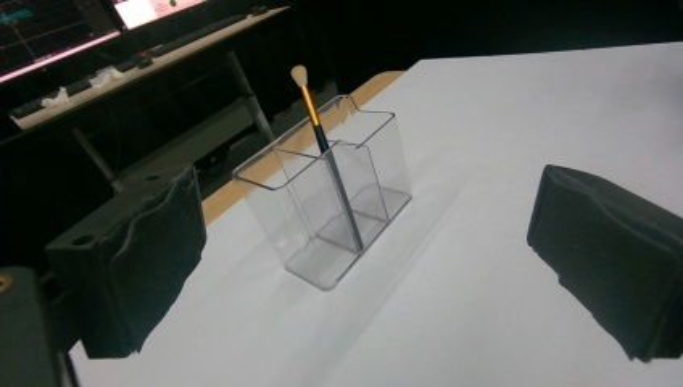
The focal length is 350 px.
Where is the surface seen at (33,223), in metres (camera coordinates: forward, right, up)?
(1.317, -1.171, -0.112)

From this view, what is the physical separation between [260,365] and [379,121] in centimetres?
20.8

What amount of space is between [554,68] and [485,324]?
0.40 meters

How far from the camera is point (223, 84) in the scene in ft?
5.83

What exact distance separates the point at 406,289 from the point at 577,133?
9.39 inches

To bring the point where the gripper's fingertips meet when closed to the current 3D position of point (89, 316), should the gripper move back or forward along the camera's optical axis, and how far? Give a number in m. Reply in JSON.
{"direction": "back", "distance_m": 0.044}

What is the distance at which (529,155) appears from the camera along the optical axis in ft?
1.09

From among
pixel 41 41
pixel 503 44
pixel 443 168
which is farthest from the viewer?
pixel 41 41

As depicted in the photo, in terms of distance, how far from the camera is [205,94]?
175.6 cm

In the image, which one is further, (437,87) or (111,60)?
(111,60)

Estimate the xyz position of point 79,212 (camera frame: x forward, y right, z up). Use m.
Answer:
(1.414, -1.067, -0.074)

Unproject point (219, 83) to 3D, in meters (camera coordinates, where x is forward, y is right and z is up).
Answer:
(1.762, -0.614, 0.560)

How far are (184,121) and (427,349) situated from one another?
1.77 m

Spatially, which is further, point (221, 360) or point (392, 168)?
point (392, 168)

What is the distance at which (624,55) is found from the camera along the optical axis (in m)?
0.43

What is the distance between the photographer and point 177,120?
1.69m

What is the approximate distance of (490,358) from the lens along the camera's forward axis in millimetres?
196

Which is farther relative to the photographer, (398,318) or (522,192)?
(522,192)

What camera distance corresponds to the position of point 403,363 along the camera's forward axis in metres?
0.21

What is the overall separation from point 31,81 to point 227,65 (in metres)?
0.77

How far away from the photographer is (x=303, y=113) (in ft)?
8.23

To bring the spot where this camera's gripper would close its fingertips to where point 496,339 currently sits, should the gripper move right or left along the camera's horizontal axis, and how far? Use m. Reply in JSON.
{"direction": "right", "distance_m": 0.087}

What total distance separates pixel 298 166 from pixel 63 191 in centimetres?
152.6

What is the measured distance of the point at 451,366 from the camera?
199 millimetres

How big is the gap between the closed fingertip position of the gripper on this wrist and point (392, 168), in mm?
193

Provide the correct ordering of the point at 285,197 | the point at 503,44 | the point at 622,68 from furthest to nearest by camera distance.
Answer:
1. the point at 503,44
2. the point at 622,68
3. the point at 285,197

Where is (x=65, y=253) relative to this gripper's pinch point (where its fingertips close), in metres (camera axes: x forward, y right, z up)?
(-0.048, -0.053, -0.015)
